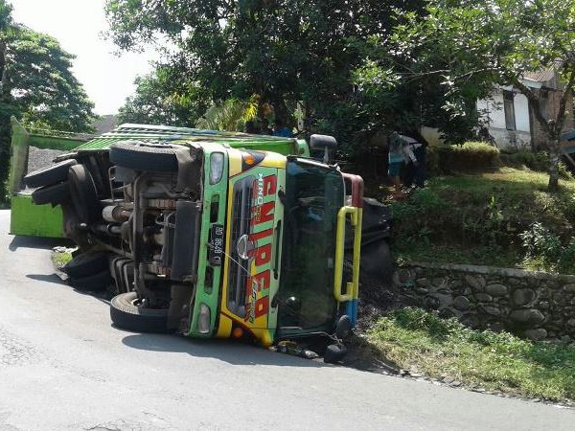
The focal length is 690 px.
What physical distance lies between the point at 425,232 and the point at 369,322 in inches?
107

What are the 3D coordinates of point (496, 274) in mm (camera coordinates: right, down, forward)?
(2869, 808, 9451)

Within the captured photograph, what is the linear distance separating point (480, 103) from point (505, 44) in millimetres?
9032

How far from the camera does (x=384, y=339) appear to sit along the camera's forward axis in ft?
24.5

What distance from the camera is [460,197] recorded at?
10.7m

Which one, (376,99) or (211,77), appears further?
(211,77)

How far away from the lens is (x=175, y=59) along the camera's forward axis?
14.7 meters

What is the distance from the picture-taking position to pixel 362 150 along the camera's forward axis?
1245cm

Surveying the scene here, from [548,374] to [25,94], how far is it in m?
34.7

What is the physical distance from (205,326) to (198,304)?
0.71 ft

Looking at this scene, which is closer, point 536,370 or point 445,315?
point 536,370

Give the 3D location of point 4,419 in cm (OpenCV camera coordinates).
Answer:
(-168, 121, 405)

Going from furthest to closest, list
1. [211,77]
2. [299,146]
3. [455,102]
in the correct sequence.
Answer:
1. [211,77]
2. [455,102]
3. [299,146]

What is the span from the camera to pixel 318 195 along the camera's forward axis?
6946 millimetres

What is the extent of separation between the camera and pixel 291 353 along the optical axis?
6.76 m

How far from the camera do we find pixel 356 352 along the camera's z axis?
23.0 feet

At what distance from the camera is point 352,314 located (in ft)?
23.3

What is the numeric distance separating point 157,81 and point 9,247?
17.1ft

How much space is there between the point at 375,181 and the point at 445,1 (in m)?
3.85

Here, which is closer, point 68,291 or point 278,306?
point 278,306

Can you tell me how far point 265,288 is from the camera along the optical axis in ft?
21.3

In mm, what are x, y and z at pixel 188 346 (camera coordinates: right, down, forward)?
(-927, 1223, 6411)

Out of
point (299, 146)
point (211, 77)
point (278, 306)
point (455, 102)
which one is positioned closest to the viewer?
point (278, 306)
